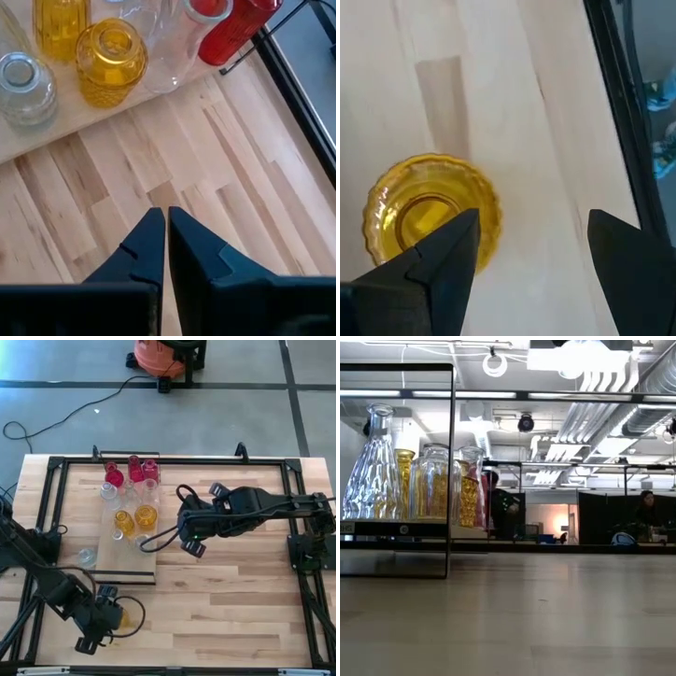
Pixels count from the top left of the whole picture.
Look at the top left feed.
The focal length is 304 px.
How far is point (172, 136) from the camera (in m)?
0.432
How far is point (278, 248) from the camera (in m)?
0.438
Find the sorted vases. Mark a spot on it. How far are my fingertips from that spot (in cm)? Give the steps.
Where the fingertips would meet: at (165, 220), depth ≈ 10.9 cm
Sorted vases: at (110, 49), depth ≈ 27.8 cm
Forward = object depth - fingertip depth = 27.8 - 10.9 = 16.9 cm
Right of the fingertips ≈ -3.4 cm
Down from the fingertips ≈ -12.7 cm
Straight-line distance = √(forward² + right² + down²) = √(16.9² + (-3.4)² + (-12.7)²) = 21.4 cm
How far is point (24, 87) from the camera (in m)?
0.258
